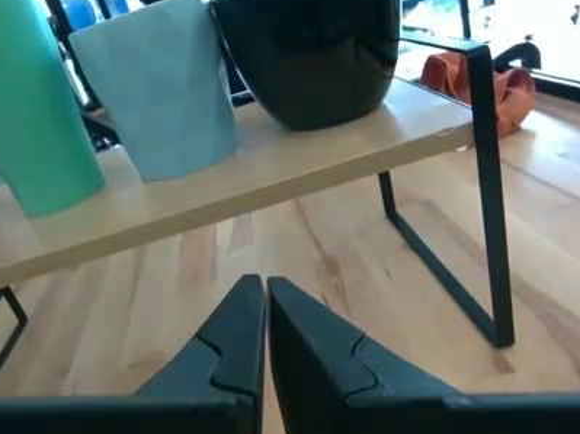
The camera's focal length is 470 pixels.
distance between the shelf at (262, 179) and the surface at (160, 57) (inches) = 3.4
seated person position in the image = Not in the image.
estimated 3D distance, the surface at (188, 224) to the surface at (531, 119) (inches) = 19.0
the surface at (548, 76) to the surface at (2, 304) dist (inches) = 30.7
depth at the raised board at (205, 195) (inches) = 9.9
